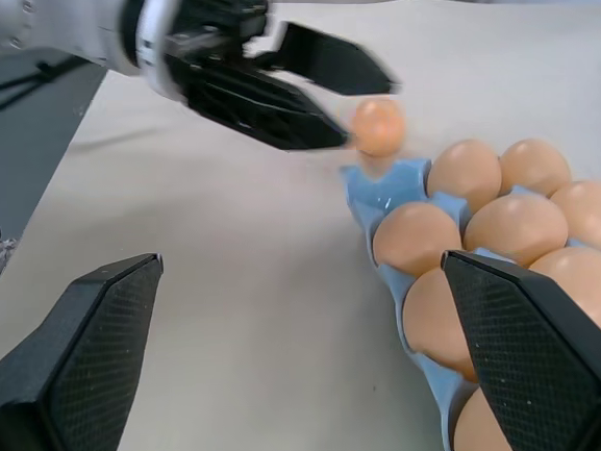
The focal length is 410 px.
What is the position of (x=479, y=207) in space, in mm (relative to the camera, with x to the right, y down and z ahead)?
(100, -10, 236)

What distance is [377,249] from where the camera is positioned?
201 millimetres

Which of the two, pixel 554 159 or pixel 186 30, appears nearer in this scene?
pixel 186 30

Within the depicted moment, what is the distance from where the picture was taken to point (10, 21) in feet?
0.685

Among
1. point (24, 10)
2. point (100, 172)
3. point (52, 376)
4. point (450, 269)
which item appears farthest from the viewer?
point (100, 172)

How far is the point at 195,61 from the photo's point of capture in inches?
7.33

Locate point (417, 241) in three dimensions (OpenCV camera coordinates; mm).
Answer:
(53, 7, 192)

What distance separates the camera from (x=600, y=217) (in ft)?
0.689

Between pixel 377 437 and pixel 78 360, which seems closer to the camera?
pixel 78 360

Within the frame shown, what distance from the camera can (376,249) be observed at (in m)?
0.202

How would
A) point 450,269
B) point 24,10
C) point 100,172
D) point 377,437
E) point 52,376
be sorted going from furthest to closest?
point 100,172 → point 24,10 → point 377,437 → point 450,269 → point 52,376

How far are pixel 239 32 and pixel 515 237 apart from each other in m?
0.167

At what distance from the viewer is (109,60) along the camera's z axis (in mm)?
226

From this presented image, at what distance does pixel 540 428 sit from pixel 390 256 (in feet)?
0.419

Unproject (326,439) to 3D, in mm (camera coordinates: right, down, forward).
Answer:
(10, 84, 161)

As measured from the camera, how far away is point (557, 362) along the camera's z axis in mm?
65

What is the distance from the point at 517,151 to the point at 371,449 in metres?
0.189

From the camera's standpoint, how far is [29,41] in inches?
8.71

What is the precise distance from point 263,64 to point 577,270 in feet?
0.640

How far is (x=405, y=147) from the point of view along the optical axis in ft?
1.076

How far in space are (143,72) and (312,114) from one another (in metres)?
0.102

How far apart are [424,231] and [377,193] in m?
0.068

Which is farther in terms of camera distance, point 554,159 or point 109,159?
point 109,159
